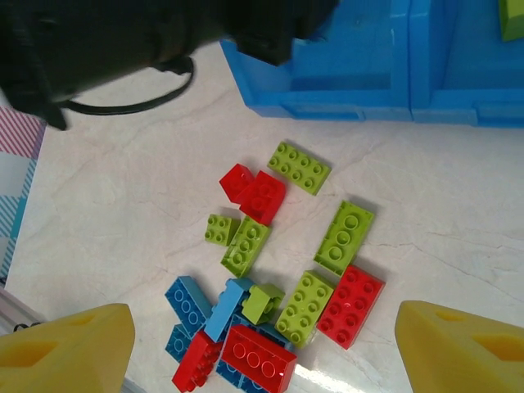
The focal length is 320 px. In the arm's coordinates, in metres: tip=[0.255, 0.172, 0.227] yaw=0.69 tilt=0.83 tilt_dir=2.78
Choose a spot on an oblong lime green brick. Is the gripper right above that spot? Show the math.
Oblong lime green brick: pixel (300, 314)
Where the gripper would land: (381, 289)
Offset right in the image ≈ -0.073 m
Offset up in the image ≈ -0.023 m
Image right, in the arm's axes = (cos(yaw), sin(yaw)) = (cos(0.69), sin(0.69)) = (0.771, 0.637)
Image up, in the arm's axes = (-sin(yaw), cos(yaw)) = (-0.637, 0.771)
Move = offset right · image right + offset up · image up = -0.073 · (0.771, 0.637) + (-0.023) · (-0.637, 0.771) = (-0.042, -0.064) m
Goal = tip + move = (0.255, 0.172) + (-0.042, -0.064) = (0.213, 0.108) m
Distance to move = √((-0.042)² + (-0.064)²) = 0.077 m
Lined up (within 0.02 m)? 0.077 ≥ 0.02, so no
